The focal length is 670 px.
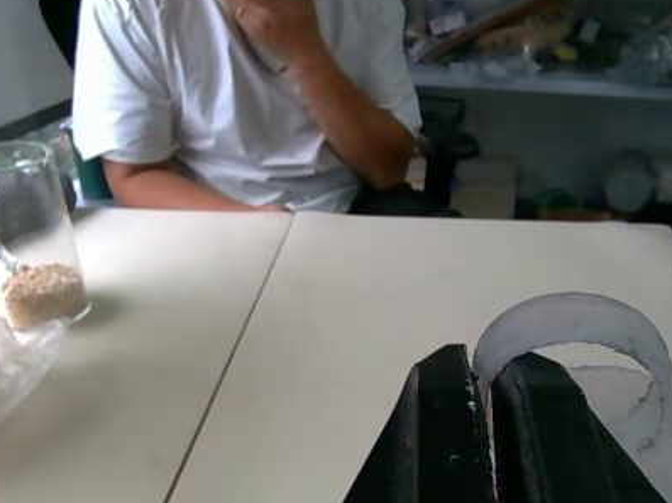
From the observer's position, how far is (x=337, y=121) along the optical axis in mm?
936

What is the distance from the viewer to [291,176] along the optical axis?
1.007 metres

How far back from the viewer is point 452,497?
2.43 inches

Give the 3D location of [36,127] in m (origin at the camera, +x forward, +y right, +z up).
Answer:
(1.206, -0.500, 0.205)

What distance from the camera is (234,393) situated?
43.0 cm

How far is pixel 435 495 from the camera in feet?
0.204

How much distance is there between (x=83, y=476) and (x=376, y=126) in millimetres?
686

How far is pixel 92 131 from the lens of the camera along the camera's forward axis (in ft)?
3.314

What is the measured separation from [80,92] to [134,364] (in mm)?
665

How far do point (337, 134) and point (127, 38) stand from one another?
0.977ft

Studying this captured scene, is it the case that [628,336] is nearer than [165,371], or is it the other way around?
[628,336]

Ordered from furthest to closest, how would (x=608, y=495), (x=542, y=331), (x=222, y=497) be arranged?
(x=222, y=497) > (x=542, y=331) > (x=608, y=495)

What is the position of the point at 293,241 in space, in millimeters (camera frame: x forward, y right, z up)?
(642, -38, 8)

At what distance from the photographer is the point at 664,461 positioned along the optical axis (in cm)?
9.2

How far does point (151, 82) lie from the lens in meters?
0.954

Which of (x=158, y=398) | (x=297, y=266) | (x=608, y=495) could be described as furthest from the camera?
(x=297, y=266)

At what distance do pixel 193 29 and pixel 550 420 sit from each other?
939 millimetres

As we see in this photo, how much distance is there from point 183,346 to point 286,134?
562 mm

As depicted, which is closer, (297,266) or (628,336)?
(628,336)

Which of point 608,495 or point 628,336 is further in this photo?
point 628,336

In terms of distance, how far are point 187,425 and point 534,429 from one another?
363 millimetres

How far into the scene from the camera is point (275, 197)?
3.358 feet

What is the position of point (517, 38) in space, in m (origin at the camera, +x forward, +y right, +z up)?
(1.398, 0.377, 0.442)
